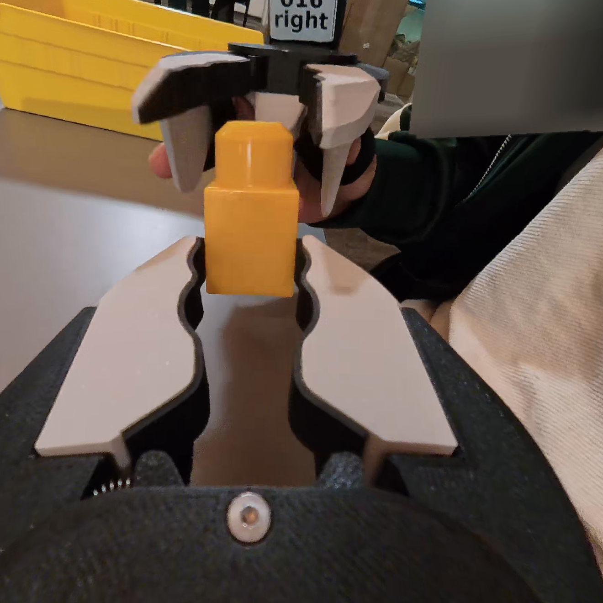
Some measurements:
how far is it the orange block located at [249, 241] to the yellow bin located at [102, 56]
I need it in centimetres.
33.9 cm
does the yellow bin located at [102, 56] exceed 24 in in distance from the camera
no
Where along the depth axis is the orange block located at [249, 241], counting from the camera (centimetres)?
12.1 cm
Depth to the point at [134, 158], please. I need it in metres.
0.349 m
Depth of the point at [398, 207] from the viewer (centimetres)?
30.8 cm
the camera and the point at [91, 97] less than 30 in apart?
yes
